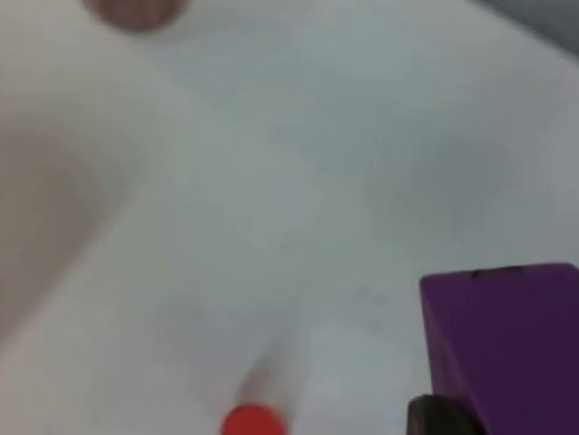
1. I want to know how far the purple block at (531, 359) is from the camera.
105 mm
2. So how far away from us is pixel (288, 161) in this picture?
419 mm
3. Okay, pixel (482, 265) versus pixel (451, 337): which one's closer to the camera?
pixel (451, 337)
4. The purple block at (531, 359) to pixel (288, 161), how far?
321 mm
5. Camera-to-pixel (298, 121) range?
427 mm
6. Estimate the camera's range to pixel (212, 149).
421 mm
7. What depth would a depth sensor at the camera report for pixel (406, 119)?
429 mm
